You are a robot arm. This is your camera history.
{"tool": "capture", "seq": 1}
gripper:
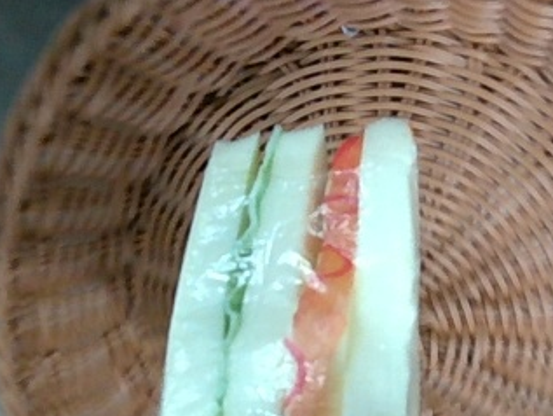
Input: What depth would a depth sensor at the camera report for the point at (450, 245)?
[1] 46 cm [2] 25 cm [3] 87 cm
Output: 2
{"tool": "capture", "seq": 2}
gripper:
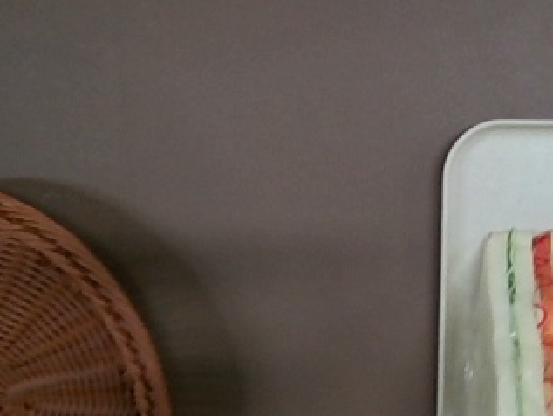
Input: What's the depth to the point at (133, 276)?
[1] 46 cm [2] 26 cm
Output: 1
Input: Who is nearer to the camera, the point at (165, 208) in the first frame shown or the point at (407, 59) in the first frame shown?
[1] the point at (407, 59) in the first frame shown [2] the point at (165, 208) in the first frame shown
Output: 1
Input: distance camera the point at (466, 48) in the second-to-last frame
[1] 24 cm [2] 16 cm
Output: 1
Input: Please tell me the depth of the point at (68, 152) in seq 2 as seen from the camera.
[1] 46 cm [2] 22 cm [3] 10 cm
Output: 1
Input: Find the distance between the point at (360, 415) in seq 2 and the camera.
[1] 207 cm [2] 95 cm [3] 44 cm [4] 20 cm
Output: 3
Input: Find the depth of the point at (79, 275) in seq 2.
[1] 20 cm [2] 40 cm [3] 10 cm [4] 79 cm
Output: 2
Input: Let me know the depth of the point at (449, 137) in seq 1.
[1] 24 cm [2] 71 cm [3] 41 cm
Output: 1
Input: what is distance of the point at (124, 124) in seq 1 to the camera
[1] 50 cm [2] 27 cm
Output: 2
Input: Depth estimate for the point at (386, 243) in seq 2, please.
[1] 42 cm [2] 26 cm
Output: 1
